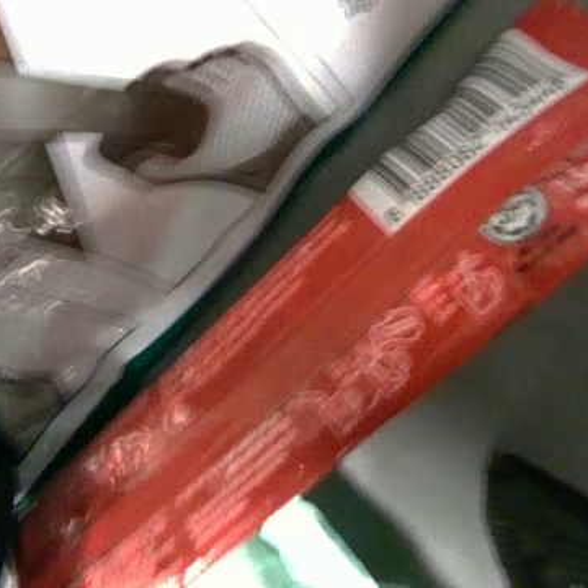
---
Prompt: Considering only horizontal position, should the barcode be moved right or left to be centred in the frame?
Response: Left.

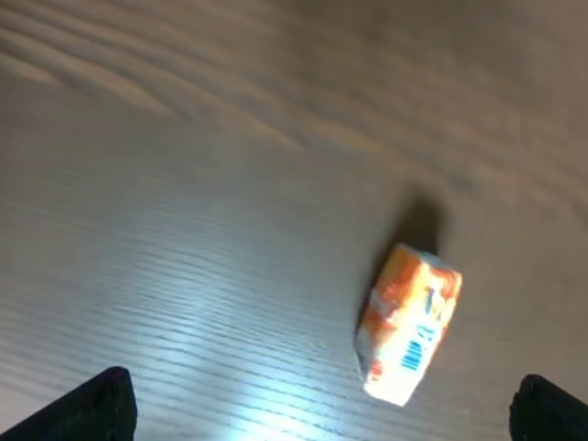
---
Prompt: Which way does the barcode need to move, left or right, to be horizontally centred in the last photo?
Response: Left.

